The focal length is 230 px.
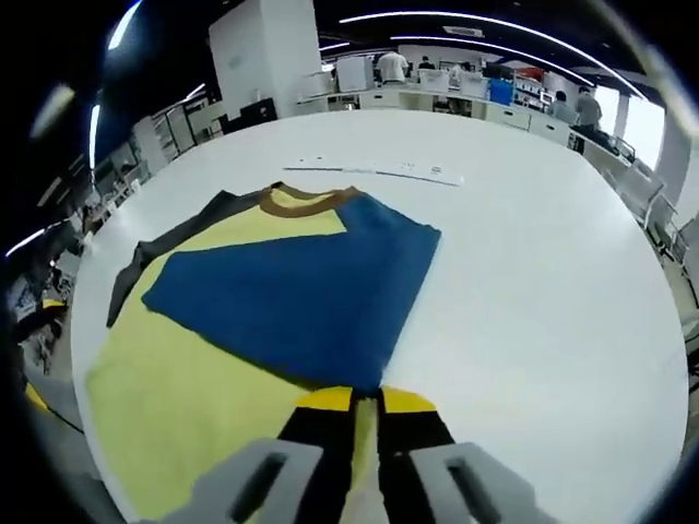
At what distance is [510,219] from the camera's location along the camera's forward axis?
21.2 centimetres

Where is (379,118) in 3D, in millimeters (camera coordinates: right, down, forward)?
(53, -500, 583)

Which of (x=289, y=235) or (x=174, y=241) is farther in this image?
(x=174, y=241)

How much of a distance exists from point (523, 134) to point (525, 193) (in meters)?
0.510

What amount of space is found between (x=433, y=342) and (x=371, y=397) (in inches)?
2.07

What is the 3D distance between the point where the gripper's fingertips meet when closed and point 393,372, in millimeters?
8

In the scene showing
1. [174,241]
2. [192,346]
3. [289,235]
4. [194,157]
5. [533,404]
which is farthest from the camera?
[194,157]

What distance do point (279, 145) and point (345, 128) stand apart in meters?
0.184

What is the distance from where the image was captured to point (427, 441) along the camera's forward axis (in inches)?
2.41

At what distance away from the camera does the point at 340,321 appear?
0.150m

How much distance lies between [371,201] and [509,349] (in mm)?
193

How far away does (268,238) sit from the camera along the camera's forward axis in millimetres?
221

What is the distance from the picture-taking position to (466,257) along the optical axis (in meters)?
0.182

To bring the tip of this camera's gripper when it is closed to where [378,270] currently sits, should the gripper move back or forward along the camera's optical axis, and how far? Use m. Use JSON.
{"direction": "forward", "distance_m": 0.048}

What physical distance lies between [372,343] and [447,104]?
197.83 inches

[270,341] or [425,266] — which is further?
[425,266]

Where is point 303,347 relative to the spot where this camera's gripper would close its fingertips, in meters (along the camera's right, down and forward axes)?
(-0.049, -0.012, 0.012)

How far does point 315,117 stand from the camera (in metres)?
0.738

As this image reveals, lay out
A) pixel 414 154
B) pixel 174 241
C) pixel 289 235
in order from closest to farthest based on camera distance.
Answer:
pixel 289 235, pixel 174 241, pixel 414 154

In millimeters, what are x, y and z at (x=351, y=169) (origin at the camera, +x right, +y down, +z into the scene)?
(-17, -165, 316)

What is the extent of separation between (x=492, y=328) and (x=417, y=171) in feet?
0.797

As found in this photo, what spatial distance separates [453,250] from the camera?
189 millimetres

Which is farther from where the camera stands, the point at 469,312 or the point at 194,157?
the point at 194,157

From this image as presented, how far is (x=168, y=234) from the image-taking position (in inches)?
11.01

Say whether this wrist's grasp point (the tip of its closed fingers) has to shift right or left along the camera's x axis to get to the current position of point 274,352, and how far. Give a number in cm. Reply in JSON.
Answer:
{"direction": "left", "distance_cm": 7.0}

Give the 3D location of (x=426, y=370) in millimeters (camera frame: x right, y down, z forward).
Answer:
(38, 55, 127)

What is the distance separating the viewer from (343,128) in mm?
526
